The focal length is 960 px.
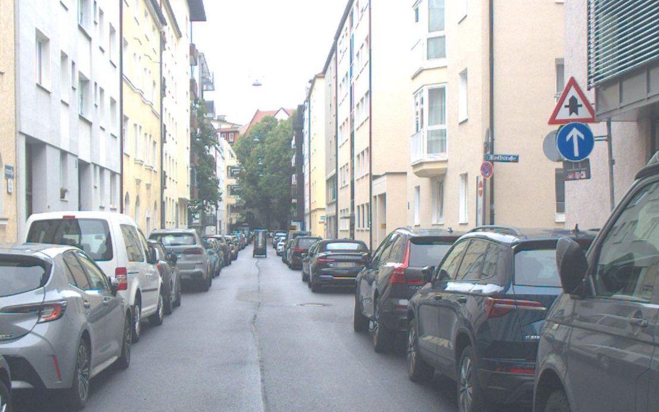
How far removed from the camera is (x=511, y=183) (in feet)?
83.6

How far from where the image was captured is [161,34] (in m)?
57.8

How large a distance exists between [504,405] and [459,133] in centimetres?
2051

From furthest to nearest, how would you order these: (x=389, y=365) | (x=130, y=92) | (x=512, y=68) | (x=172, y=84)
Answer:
(x=172, y=84), (x=130, y=92), (x=512, y=68), (x=389, y=365)

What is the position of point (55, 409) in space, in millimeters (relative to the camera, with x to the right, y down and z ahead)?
(-2366, 1677, 8146)

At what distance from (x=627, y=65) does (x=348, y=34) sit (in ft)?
150

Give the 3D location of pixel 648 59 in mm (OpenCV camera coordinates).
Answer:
(4126, -1813, 12677)

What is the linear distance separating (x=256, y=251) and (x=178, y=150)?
946 cm

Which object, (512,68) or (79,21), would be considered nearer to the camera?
(512,68)

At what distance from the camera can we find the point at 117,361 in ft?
35.8

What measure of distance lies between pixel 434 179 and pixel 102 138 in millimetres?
12326

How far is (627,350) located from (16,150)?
2016cm

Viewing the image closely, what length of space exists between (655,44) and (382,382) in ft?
19.1

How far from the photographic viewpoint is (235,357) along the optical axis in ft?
39.1

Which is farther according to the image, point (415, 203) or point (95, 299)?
point (415, 203)

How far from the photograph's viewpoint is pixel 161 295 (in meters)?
16.0

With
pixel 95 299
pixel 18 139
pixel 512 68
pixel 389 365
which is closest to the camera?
pixel 95 299

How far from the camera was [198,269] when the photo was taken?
26.7m

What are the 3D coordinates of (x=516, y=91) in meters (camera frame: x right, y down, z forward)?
(4.89, -2.85, 25.52)

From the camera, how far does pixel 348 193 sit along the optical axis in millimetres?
60811

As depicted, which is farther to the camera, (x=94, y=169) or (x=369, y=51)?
(x=369, y=51)

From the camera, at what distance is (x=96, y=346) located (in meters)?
8.87

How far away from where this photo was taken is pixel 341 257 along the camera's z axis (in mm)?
25647
